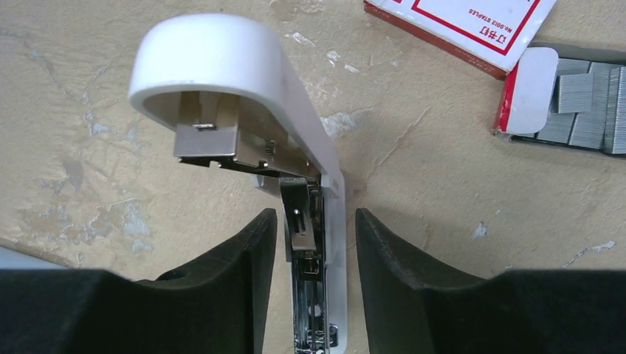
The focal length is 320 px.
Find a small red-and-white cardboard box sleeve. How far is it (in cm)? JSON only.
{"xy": [528, 82], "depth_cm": 12.6}
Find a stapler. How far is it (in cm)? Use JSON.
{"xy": [218, 88], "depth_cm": 5.2}
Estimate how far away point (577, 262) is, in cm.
15.0
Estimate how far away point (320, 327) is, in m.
0.155
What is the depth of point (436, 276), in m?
0.072
